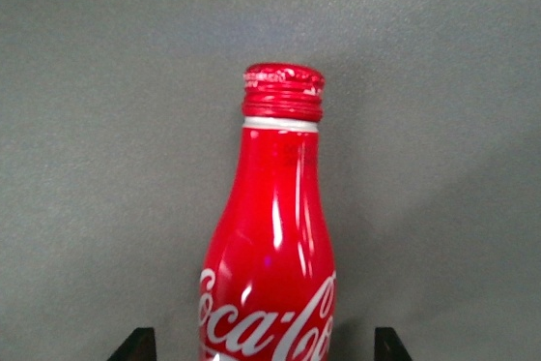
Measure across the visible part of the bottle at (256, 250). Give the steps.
Real size ≈ 4.4 cm
Endpoints: (209, 249), (331, 252)
Size in the image = √((331 - 209)² + (252 - 249)²) = 122 px
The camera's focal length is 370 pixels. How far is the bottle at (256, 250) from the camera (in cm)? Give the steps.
Depth = focal length × real size / size in the image = 370 × 4.4 / 122 = 13.3 cm
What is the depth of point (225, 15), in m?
0.146
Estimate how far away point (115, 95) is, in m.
0.152
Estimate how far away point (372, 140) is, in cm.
15.6
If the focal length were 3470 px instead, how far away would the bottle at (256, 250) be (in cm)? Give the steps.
Depth = focal length × real size / size in the image = 3470 × 4.4 / 122 = 125.1 cm
